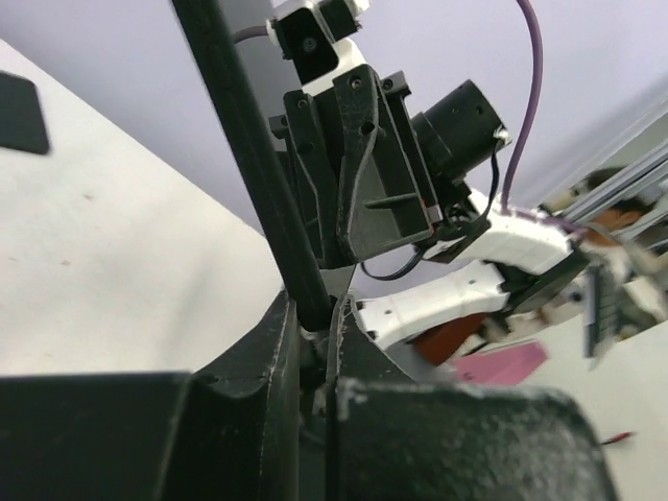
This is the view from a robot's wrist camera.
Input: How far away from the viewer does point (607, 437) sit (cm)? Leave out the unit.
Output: 195.0
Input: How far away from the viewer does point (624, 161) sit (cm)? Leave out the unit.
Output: 74.5
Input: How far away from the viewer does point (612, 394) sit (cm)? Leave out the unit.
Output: 204.7
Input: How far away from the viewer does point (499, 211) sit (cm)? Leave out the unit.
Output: 41.3
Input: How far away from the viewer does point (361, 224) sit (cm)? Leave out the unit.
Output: 18.4
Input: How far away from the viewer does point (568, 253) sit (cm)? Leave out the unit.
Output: 47.5
